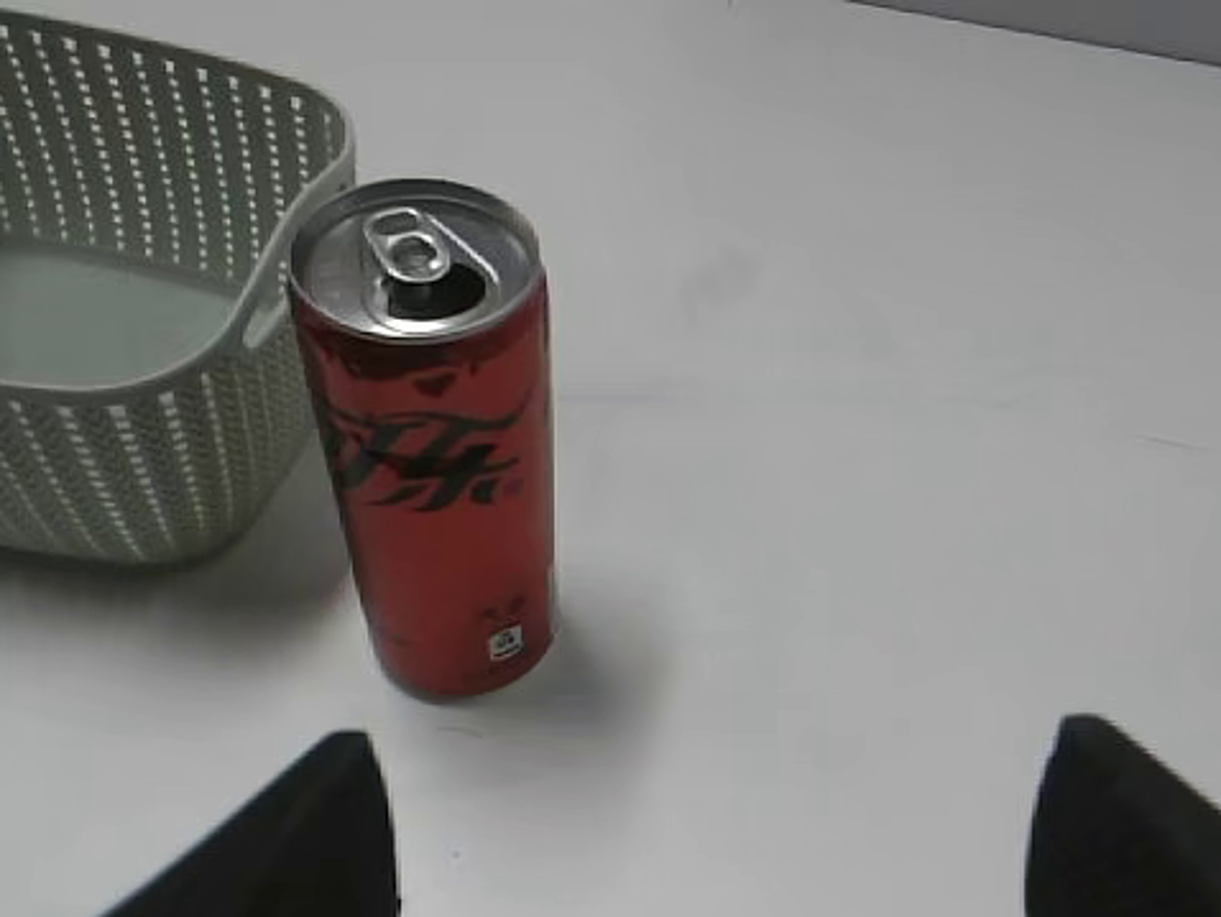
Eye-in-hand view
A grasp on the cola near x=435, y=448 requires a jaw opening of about 5 centimetres.
